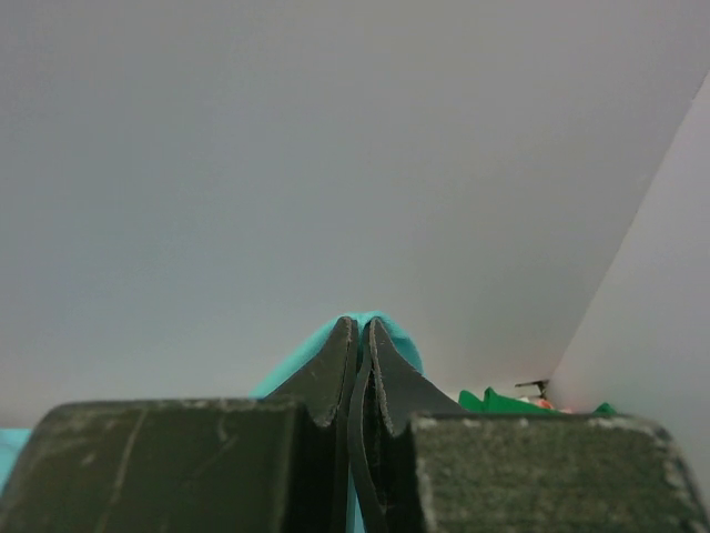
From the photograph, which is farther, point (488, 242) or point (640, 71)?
point (488, 242)

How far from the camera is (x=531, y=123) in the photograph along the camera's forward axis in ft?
1.539

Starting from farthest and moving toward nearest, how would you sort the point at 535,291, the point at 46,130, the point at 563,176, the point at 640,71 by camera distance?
1. the point at 535,291
2. the point at 563,176
3. the point at 640,71
4. the point at 46,130

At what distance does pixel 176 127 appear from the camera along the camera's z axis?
16.70 inches

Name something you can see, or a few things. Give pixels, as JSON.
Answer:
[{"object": "cloth", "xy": [291, 364]}]

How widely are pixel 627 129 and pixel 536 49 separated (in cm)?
15.7

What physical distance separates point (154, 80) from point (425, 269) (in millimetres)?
377

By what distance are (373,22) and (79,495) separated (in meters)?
0.429

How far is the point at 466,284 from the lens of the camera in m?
0.618

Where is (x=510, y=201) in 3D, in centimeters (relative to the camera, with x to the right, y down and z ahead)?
(18.0, -8.8, 53.4)

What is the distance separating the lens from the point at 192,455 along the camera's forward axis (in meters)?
0.031

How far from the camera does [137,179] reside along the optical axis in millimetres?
454

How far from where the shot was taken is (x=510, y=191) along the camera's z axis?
1.718 feet

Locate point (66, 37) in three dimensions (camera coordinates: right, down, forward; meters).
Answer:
(-0.250, -0.198, 0.362)

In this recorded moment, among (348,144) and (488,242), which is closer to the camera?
(348,144)

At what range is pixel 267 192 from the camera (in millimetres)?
484

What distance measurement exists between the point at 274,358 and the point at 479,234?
355mm

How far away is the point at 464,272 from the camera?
23.74 inches
